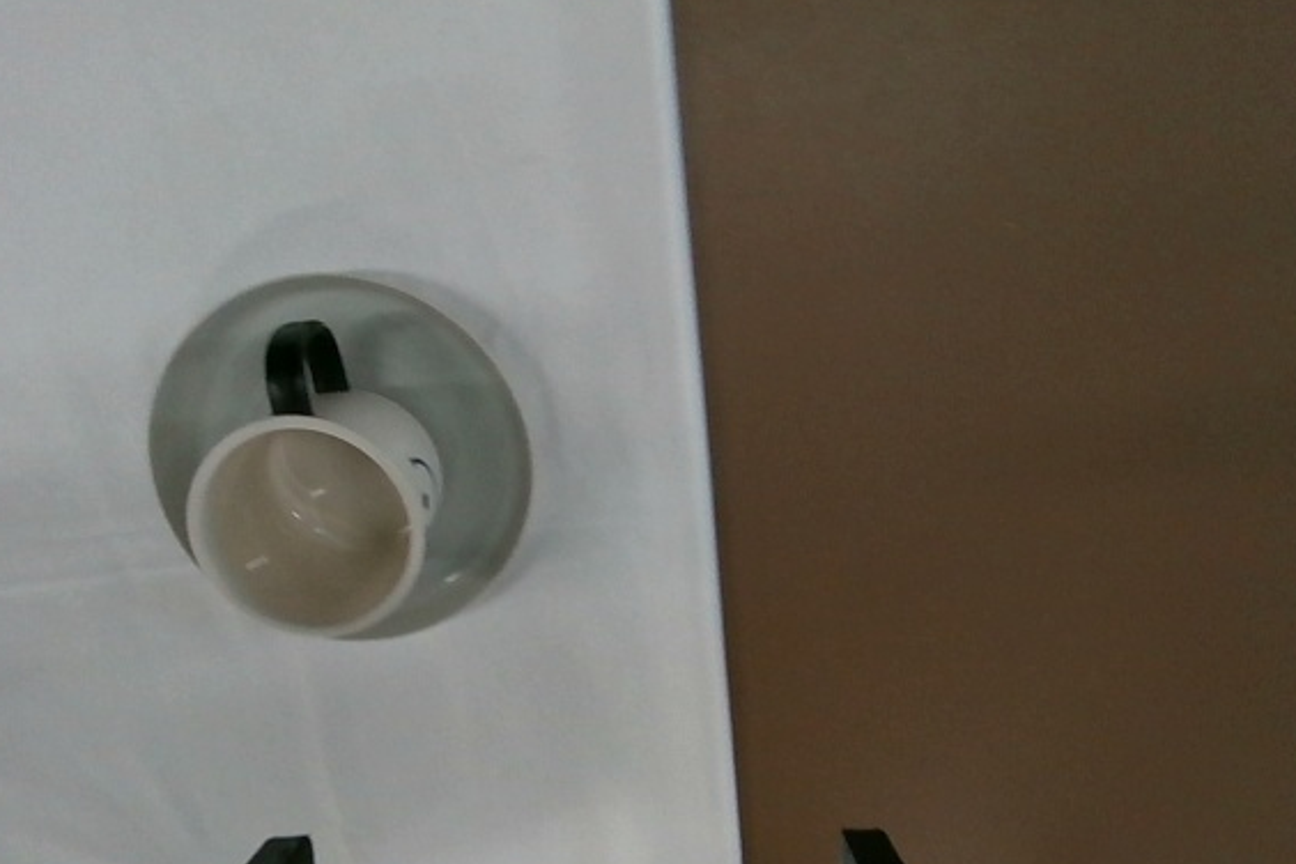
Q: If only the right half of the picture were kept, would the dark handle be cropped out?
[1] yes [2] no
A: [1] yes
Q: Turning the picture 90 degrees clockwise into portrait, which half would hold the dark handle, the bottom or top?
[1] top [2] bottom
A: [1] top
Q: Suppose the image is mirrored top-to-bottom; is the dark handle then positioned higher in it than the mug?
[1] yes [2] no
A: [2] no
